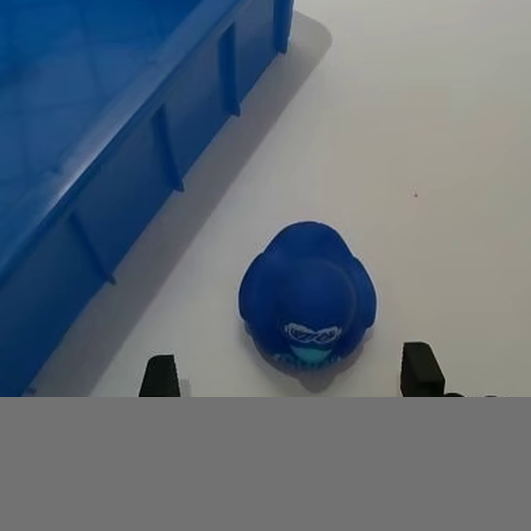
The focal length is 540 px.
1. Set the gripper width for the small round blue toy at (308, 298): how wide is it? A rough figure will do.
The small round blue toy at (308, 298): about 46mm.
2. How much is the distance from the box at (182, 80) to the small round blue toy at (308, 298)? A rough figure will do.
Around 81mm, point to point.
